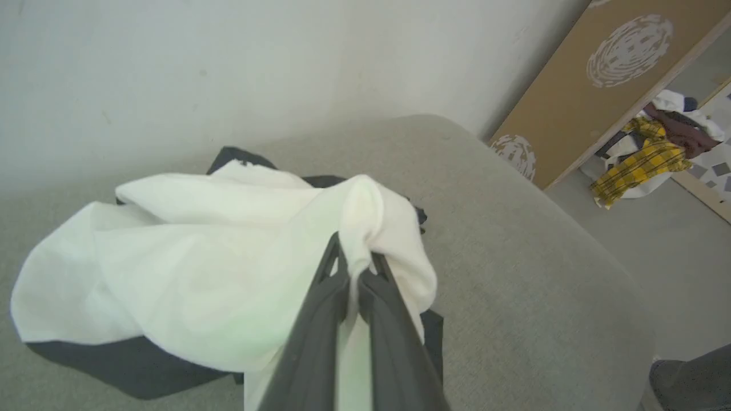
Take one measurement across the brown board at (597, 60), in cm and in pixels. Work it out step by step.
True span ≈ 24.6 cm
Endpoints: (569, 33), (638, 100)
Apparent span = √((638 - 569)² + (100 - 33)²) = 96 px
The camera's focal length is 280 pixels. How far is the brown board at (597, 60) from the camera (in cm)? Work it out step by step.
Depth = focal length · true span / apparent span = 280 · 24.6 / 96 = 71.8 cm
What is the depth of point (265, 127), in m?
0.502
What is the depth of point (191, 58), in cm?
35.5
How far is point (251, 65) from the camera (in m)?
0.404
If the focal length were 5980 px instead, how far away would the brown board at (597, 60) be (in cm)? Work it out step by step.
Depth = focal length · true span / apparent span = 5980 · 24.6 / 96 = 1532.4 cm
